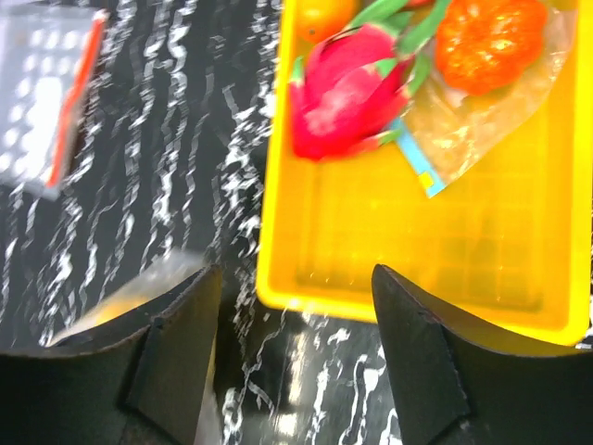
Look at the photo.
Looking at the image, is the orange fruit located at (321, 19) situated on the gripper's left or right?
Right.
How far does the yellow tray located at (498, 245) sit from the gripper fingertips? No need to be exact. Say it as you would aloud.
Two hundred thirty-seven millimetres.
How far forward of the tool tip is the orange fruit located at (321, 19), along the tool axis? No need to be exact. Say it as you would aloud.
Two hundred sixty-four millimetres.
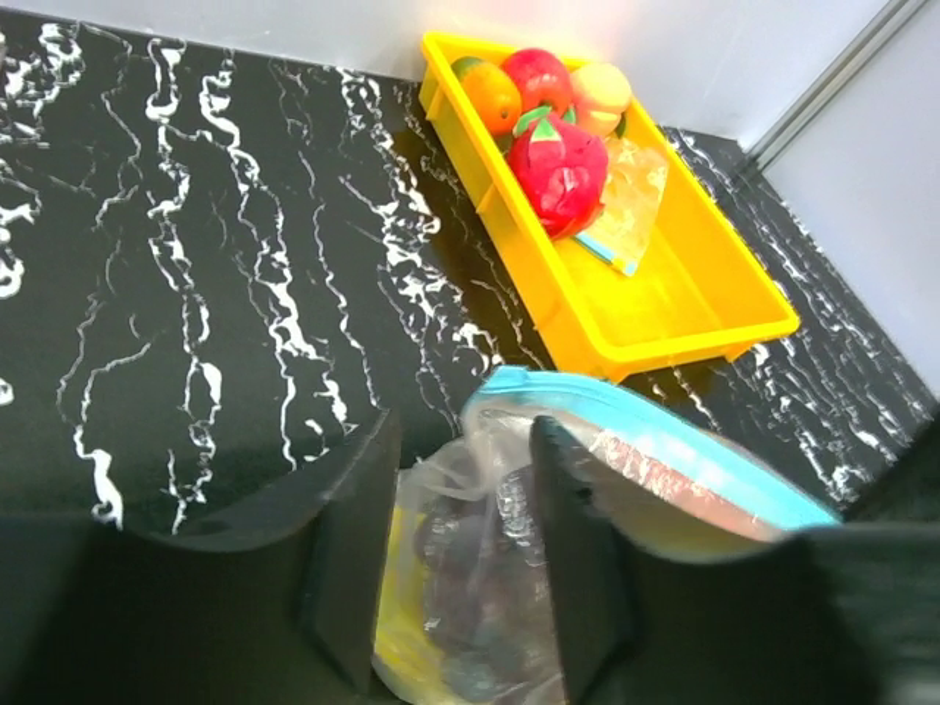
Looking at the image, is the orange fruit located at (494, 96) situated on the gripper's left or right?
Right.
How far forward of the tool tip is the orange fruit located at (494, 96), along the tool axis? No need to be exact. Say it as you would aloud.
Four hundred eight millimetres.
